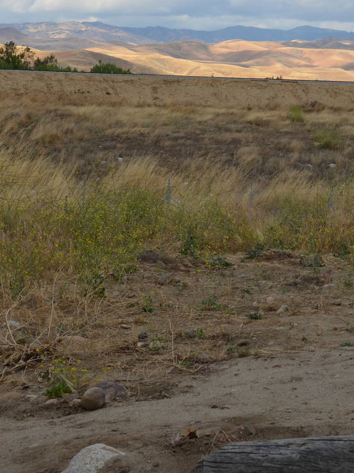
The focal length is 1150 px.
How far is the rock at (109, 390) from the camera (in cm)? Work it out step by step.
Edges: (89, 386), (128, 394)
Real size ≈ 20.1 cm
Size in the image = √((128 - 89)² + (394 - 386)²) = 40 px
Depth = focal length × real size / size in the image = 1150 × 20.1 / 40 = 577.9 cm
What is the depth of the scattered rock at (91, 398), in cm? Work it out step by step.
Edges: (79, 399), (107, 399)
Real size ≈ 13.7 cm
Size in the image = 107 - 79 = 28 px
Depth = focal length × real size / size in the image = 1150 × 13.7 / 28 = 562.7 cm
